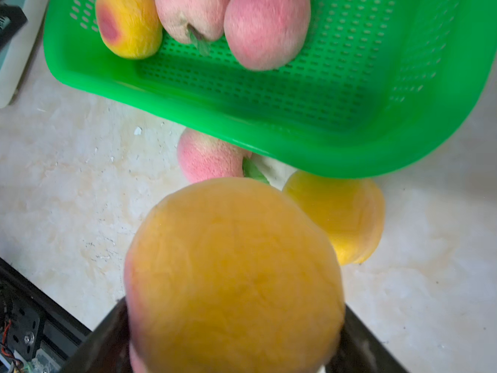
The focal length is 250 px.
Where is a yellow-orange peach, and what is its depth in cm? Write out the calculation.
Position in the image: (234, 259)
Endpoints: (125, 286), (342, 286)
Span in pixels = 342 - 125 = 217 px
True span: about 6.5 cm
Distance from the camera = focal length * true span / span in pixels = 250 * 6.5 / 217 = 7.5 cm
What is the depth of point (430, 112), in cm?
13.4
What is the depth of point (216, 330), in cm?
6.5
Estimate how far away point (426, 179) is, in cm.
20.3
